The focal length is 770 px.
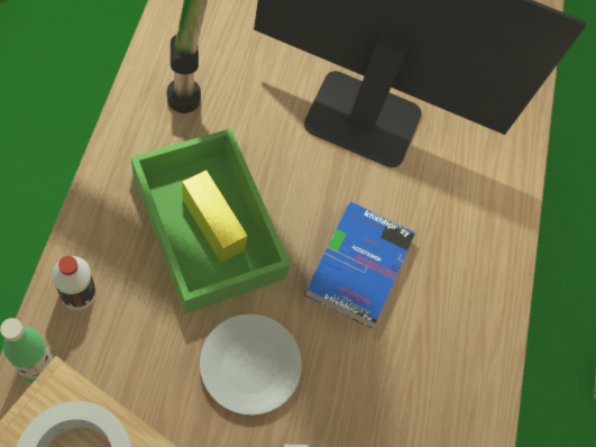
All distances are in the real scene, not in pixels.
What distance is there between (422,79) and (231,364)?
2.070ft

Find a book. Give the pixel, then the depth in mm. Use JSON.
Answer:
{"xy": [360, 264], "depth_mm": 1448}

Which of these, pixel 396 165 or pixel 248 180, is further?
pixel 396 165

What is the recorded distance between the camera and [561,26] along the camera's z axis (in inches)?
47.71

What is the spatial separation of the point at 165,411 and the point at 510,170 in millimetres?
858

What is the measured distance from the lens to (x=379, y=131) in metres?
1.606

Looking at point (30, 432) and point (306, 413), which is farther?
point (306, 413)

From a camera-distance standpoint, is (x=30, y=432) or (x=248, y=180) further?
(x=248, y=180)

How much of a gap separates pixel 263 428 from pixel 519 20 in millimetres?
800

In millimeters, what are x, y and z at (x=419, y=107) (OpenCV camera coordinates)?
(258, -248, 1646)

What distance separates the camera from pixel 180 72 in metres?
1.447

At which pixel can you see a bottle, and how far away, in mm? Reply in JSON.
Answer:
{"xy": [25, 349], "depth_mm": 1162}

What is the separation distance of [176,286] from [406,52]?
1.944 feet

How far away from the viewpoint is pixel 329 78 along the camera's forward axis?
5.395 ft

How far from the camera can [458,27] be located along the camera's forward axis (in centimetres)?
129.6

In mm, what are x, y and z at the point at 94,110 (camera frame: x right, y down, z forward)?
(-622, -346, 2345)

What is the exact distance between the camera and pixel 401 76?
1457 millimetres

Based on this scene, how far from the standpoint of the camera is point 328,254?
1.447 m

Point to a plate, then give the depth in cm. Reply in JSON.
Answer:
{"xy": [250, 364], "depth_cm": 137.0}

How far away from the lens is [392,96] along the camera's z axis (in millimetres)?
1648
